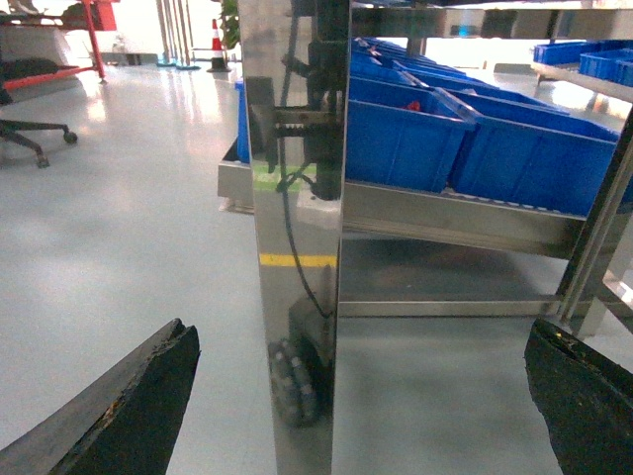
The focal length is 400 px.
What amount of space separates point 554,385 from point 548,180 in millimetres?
919

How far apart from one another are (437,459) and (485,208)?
500mm

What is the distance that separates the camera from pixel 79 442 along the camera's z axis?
6.2cm

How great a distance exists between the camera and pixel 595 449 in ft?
0.25

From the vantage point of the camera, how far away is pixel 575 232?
0.88m

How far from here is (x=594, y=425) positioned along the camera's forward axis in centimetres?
7.6

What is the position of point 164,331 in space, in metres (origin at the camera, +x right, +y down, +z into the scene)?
(-0.038, 0.020, 0.094)

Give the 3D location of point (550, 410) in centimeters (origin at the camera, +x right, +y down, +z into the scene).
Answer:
(5.3, 3.8, 9.2)

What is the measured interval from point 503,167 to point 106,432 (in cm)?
91.4

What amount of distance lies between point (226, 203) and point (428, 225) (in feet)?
1.44

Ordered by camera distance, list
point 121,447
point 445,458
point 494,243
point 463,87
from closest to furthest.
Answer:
point 121,447
point 445,458
point 494,243
point 463,87

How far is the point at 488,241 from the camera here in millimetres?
885

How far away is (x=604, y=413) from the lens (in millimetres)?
74

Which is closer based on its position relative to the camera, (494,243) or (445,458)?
(445,458)

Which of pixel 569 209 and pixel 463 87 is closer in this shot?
pixel 569 209

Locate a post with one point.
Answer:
(298, 238)

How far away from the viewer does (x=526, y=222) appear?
0.86 metres

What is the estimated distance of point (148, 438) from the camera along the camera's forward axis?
3.08 inches
